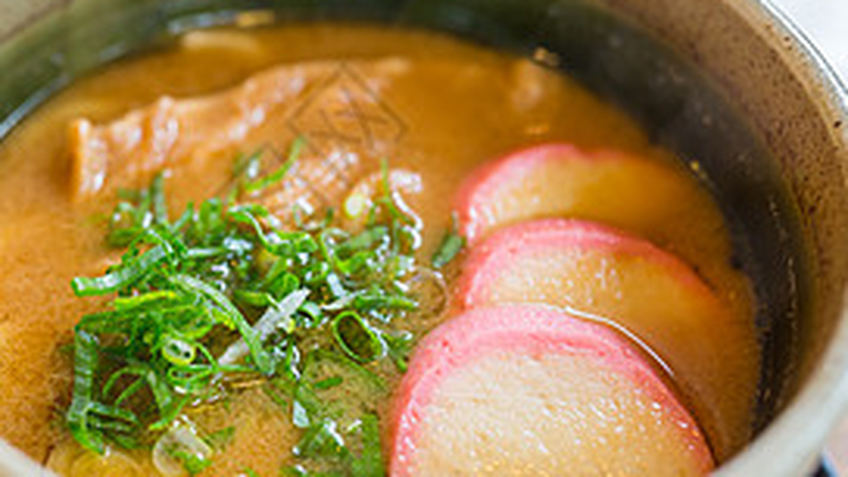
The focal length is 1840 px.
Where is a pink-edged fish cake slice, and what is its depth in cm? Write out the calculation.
Location: (540, 413)
Endpoints: (397, 391), (703, 438)
Size in the image = √((703 − 397)² + (438 − 391)²) = 310 px
Physical size ≈ 5.5 cm
Distance = focal length × physical size ÷ size in the image = 1840 × 5.5 ÷ 310 = 32.6 cm
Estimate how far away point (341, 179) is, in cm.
38.8
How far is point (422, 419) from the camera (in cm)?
33.0
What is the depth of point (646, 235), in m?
0.38
